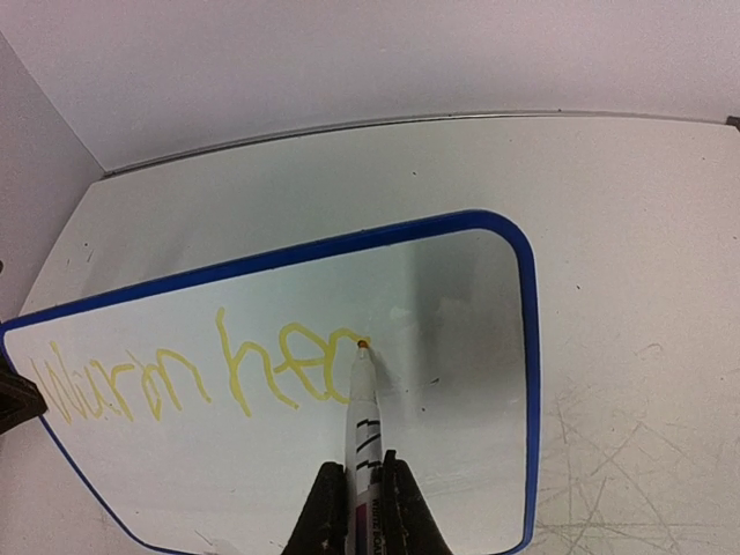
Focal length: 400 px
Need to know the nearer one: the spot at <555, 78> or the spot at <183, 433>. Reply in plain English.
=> The spot at <183, 433>, it seems.
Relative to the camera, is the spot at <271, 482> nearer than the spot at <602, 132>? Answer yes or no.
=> Yes.
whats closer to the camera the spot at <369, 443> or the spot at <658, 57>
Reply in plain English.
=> The spot at <369, 443> sits closer.
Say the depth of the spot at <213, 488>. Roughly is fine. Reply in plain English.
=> Approximately 20 cm.
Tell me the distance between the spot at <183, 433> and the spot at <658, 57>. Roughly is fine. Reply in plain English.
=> Around 61 cm.
